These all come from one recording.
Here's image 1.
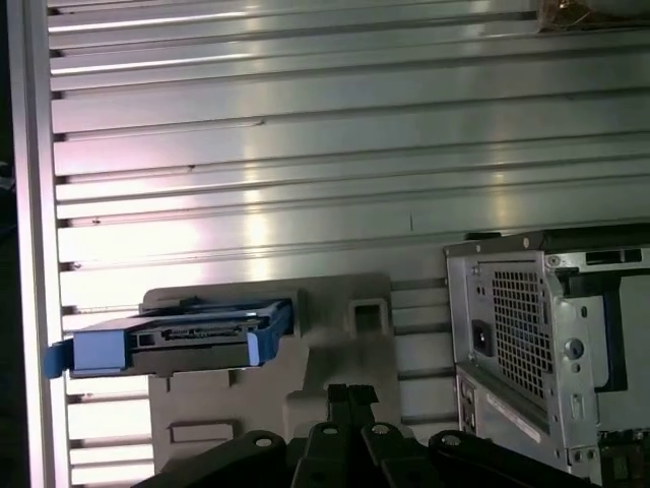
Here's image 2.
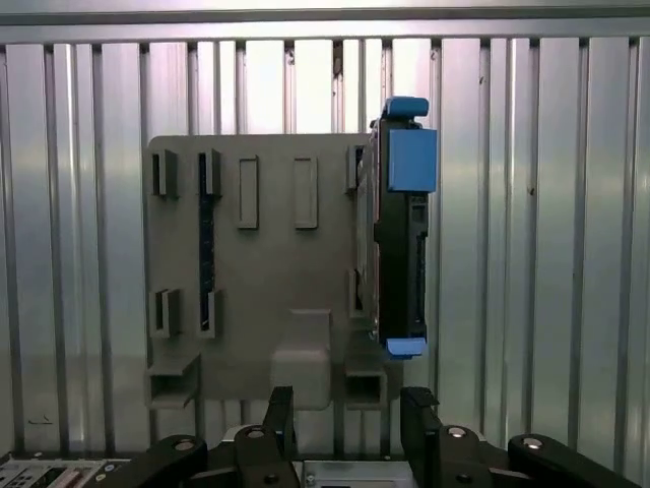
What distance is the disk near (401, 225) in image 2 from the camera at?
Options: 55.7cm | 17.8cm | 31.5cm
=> 17.8cm
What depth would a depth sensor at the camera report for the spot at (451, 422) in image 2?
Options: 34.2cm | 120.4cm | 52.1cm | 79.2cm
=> 34.2cm
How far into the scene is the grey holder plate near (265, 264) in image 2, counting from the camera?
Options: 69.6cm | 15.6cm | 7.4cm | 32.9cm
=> 32.9cm
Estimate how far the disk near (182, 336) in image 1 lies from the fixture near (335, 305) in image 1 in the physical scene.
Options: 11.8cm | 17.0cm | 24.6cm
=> 17.0cm
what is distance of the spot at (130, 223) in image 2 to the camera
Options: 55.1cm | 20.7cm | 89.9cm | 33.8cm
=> 33.8cm
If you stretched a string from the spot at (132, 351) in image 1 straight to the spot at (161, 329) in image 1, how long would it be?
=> 1.8cm
